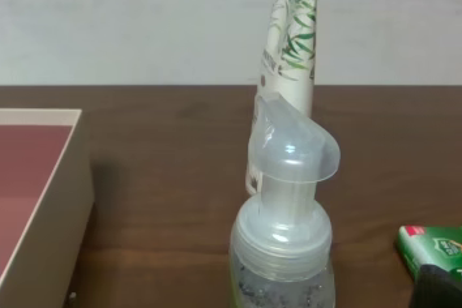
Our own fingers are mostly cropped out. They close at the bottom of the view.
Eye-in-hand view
Q1. What's the approach distance from the fingertips to the green box at (446,247)?
[1] 8.0 centimetres [2] 3.7 centimetres [3] 17.2 centimetres [4] 1.7 centimetres
A1. 3

Q2. Does the end effector need a leftward or rightward shift to align with the green box at (446,247)?
[1] right [2] left
A2. 1

